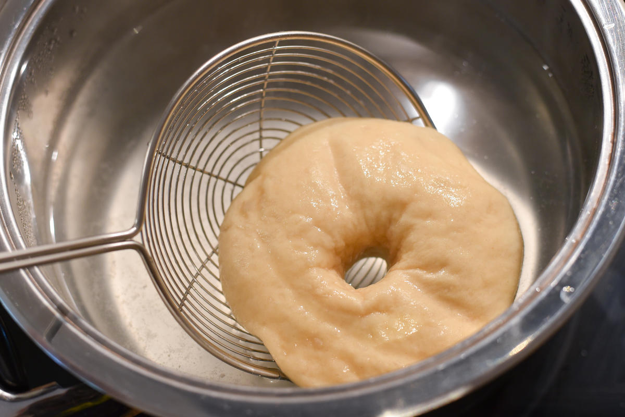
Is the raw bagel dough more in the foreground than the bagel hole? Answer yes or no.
Yes
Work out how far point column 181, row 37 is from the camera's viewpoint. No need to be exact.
The camera sees point column 181, row 37 at a depth of 28 cm.
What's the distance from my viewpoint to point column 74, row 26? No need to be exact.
Point column 74, row 26 is at a depth of 25 cm.
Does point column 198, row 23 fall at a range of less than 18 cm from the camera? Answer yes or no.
No
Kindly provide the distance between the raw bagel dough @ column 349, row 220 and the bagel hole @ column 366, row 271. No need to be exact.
The direct distance between the raw bagel dough @ column 349, row 220 and the bagel hole @ column 366, row 271 works out to 4 cm.
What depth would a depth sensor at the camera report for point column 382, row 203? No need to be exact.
From the viewpoint of this photo, point column 382, row 203 is 22 cm away.
